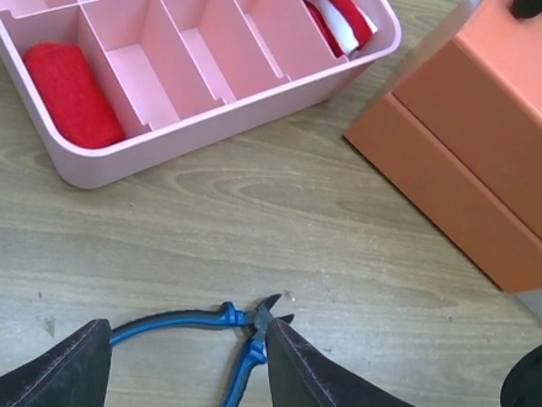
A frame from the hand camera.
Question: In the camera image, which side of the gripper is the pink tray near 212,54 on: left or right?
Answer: right

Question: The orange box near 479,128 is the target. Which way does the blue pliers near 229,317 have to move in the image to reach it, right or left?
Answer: right

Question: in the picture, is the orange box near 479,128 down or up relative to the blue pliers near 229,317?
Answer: up

